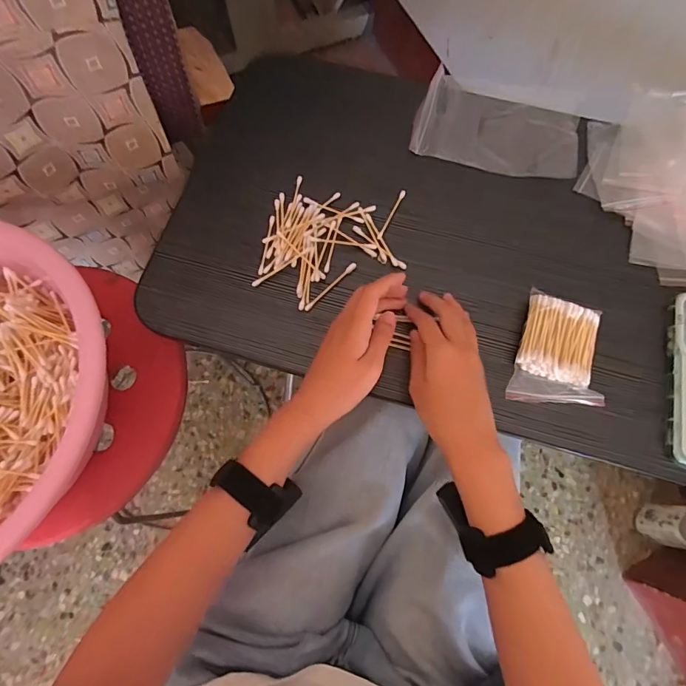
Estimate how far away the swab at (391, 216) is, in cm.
45.3
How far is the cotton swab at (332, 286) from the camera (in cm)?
42.6
